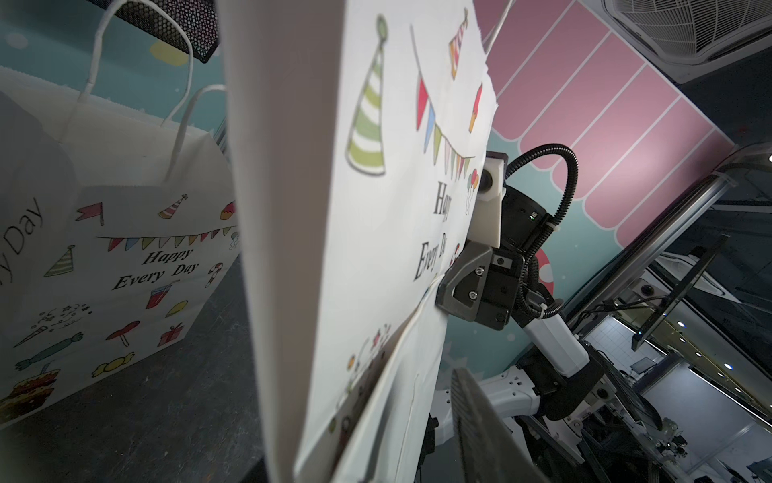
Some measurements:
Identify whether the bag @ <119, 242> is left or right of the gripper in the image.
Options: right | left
left
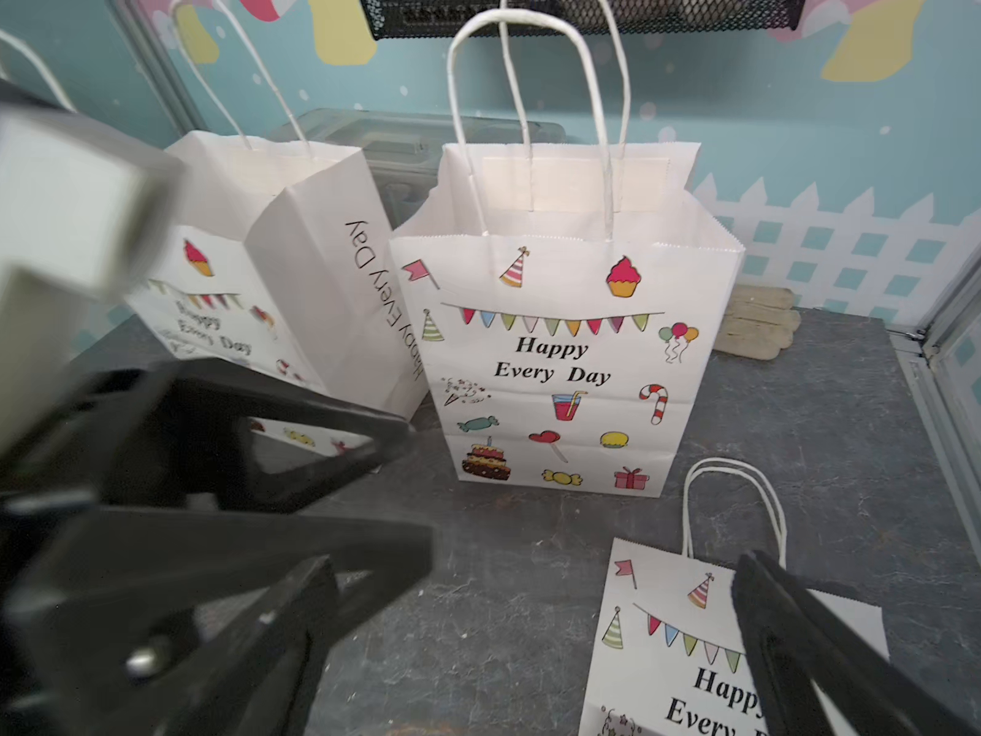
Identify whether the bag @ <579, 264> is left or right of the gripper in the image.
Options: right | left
right
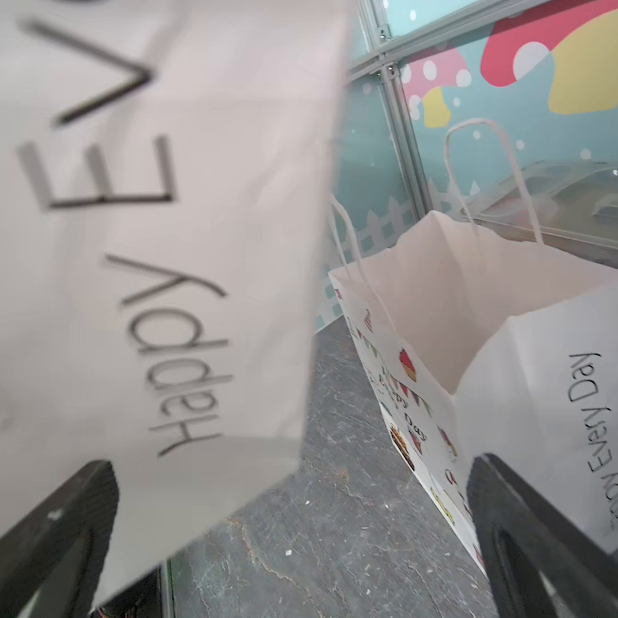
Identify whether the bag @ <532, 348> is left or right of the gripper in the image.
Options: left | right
right
